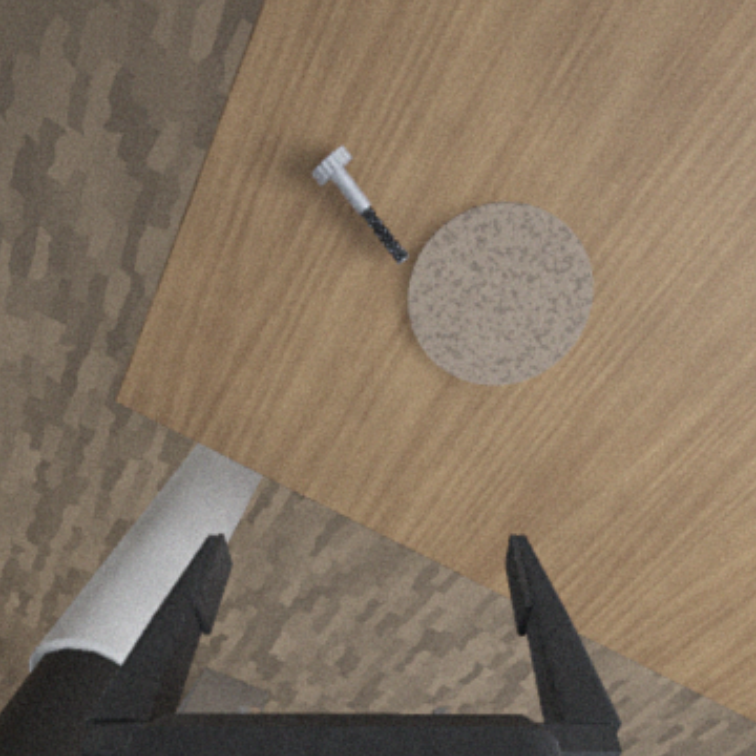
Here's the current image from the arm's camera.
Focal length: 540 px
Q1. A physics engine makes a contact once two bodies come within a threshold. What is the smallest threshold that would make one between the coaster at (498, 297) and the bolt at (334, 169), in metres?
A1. 0.006 meters.

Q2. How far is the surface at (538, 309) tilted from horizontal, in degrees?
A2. 0 degrees.

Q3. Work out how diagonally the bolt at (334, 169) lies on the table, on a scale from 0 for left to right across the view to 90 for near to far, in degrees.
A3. 51 degrees.

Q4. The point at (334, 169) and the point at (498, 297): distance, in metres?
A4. 0.099 meters.

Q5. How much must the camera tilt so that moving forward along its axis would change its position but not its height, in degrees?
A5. 67 degrees.

